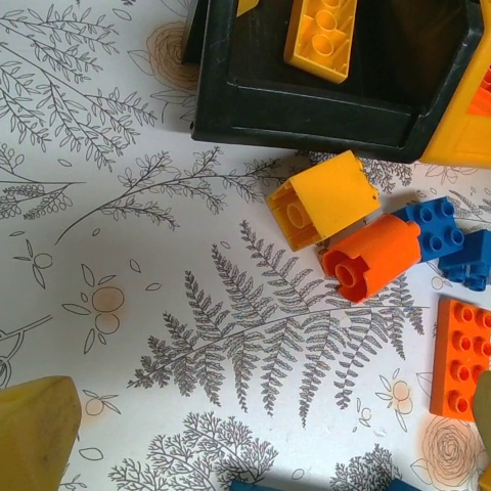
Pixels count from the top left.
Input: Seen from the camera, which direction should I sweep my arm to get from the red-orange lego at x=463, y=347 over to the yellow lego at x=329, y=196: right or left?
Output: left
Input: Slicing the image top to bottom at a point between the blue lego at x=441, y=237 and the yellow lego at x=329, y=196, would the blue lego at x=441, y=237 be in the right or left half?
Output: right
